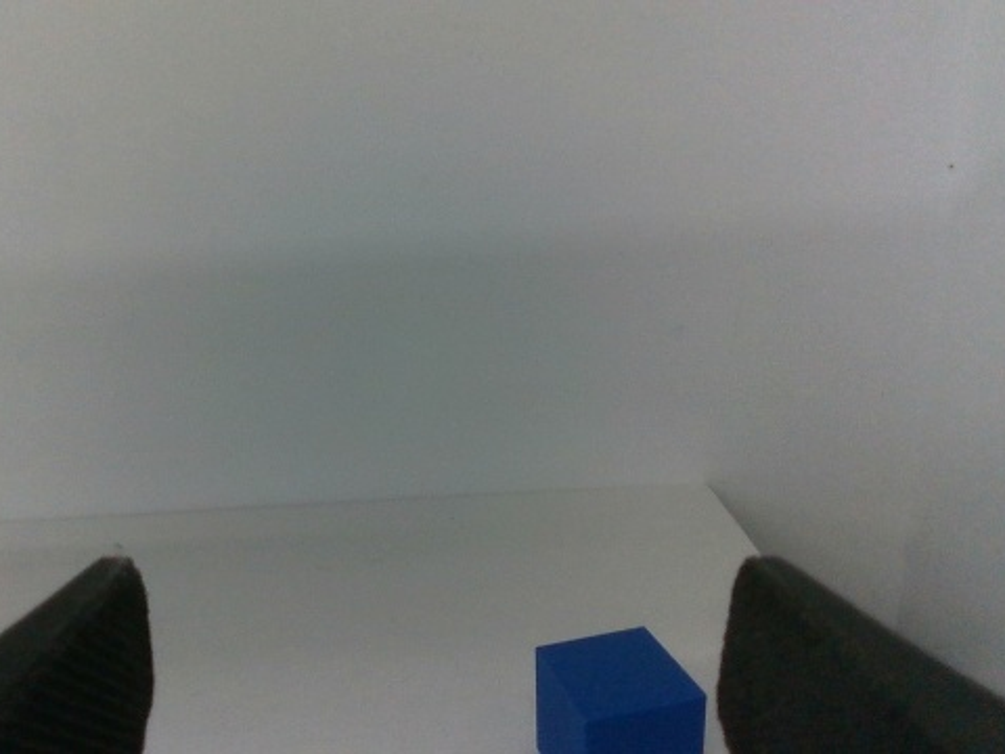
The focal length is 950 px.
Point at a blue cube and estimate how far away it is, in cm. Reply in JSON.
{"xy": [618, 694], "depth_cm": 34.3}
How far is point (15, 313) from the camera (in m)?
0.631
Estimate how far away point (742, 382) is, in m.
0.651
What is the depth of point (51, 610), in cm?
10.0
